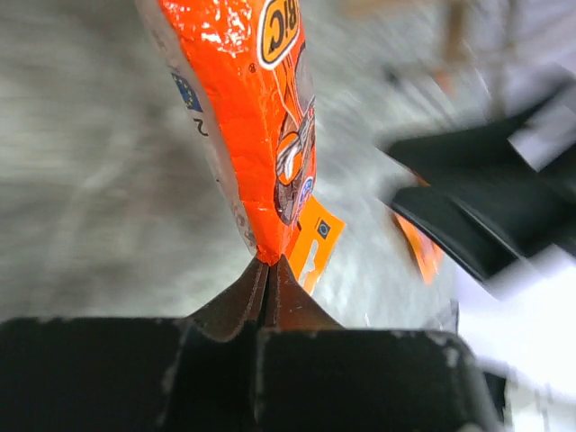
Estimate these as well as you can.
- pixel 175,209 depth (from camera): 21.3 cm
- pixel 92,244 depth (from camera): 17.7 cm
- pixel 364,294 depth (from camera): 42.5 cm
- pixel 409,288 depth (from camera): 54.8 cm
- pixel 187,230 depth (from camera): 22.1 cm
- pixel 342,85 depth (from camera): 34.2 cm
